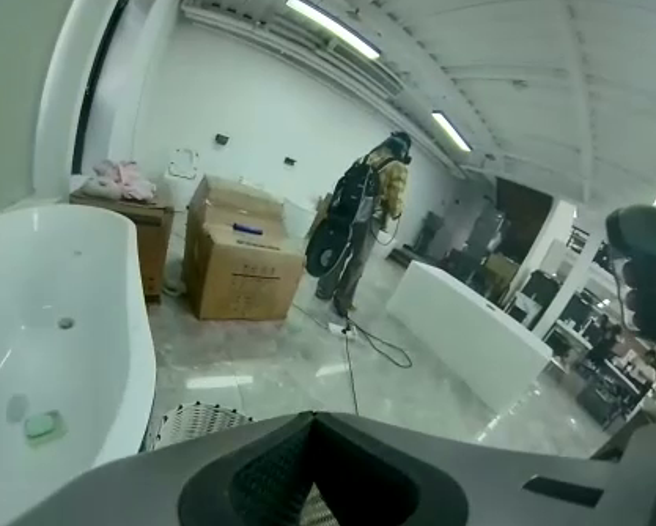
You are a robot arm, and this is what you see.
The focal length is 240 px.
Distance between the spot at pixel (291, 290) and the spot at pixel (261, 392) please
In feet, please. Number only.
2.2

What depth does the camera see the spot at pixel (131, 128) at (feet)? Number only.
6.7

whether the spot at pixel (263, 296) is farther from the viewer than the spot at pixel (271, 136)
No

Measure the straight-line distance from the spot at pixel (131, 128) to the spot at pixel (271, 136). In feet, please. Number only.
6.7

